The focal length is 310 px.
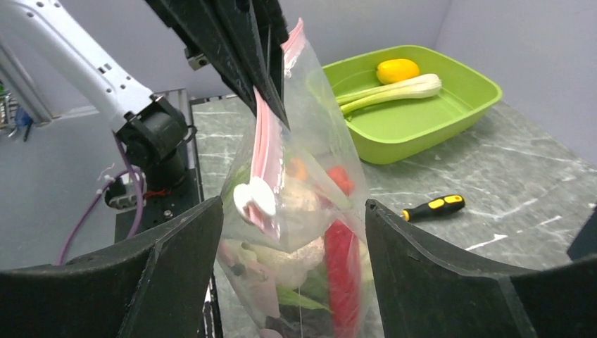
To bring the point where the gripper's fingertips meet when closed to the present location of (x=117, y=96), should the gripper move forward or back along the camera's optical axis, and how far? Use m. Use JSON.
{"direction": "forward", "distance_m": 0.246}

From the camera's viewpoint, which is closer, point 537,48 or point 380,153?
point 380,153

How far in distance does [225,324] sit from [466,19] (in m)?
0.87

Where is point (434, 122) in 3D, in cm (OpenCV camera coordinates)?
(27.8, -9.7, 65.2)

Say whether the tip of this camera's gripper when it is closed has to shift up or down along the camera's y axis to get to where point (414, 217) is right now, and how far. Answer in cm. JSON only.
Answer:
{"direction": "down", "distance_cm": 6.0}

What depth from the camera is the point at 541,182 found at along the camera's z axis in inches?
21.26

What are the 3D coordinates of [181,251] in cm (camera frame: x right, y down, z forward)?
(-4.0, 2.7, 10.0)

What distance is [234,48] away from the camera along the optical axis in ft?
0.58

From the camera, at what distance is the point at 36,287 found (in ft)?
0.15

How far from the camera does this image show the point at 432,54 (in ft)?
2.35

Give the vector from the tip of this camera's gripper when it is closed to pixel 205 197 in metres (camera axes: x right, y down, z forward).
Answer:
(-0.158, 0.031, 0.360)

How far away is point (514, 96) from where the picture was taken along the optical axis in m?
0.70

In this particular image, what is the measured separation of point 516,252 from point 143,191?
585 mm

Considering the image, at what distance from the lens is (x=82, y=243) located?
0.44 m

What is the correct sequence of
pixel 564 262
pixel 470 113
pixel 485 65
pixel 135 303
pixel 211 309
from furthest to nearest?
pixel 485 65 → pixel 470 113 → pixel 564 262 → pixel 211 309 → pixel 135 303

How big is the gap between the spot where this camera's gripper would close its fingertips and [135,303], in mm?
85

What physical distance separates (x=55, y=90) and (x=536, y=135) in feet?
3.32

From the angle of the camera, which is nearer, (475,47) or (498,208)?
(498,208)

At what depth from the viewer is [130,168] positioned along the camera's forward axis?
1.534ft

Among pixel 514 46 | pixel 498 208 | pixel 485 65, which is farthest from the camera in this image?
pixel 485 65

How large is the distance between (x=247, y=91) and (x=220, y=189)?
0.37 m

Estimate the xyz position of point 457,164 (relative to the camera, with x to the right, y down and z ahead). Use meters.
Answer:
(0.288, -0.006, 0.569)

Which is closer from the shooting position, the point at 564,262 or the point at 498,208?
the point at 564,262

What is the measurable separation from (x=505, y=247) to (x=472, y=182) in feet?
0.42

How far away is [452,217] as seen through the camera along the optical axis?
0.49 m

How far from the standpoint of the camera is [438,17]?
83.1 centimetres

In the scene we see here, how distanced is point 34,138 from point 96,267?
74.2 cm
